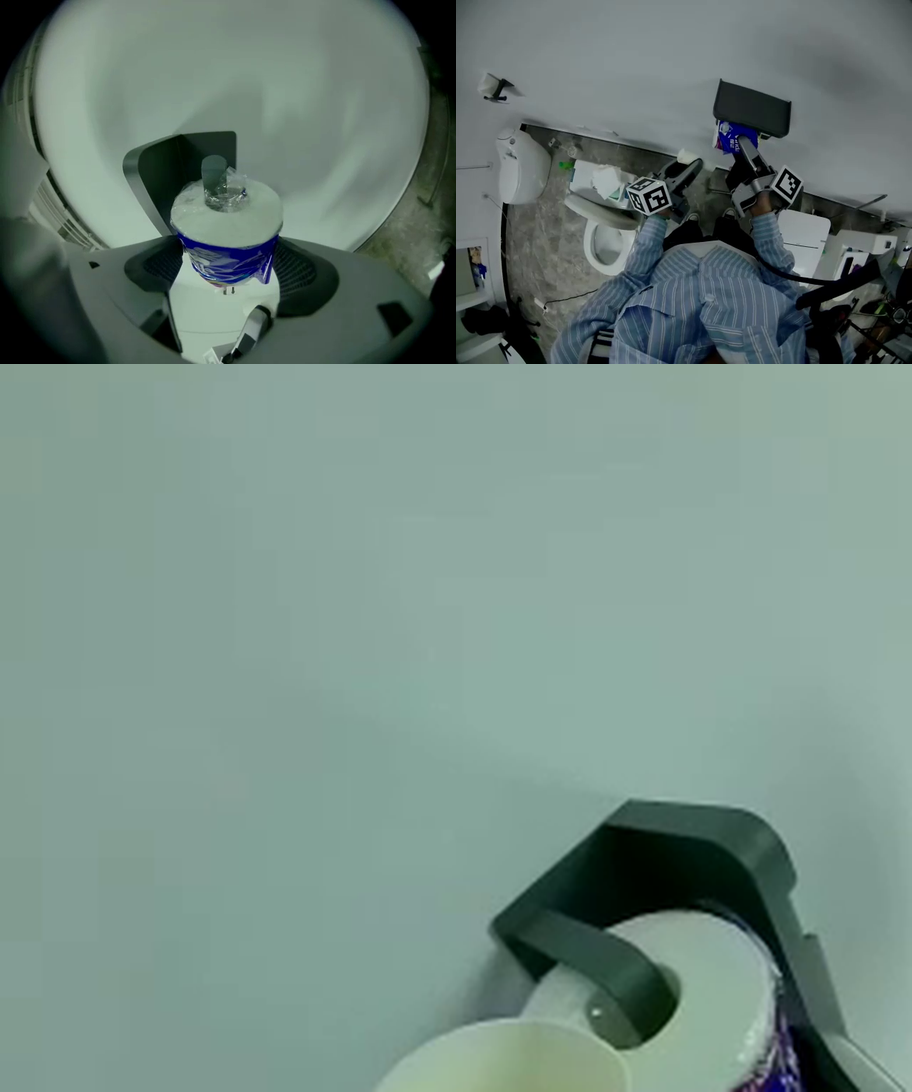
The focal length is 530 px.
estimated depth of the spot at (x=699, y=687) - 28.6 cm.
dist the spot at (x=699, y=687) to the spot at (x=124, y=775) - 27.9 cm.
the spot at (x=338, y=915) / the spot at (x=811, y=635) distance - 33.3 cm.
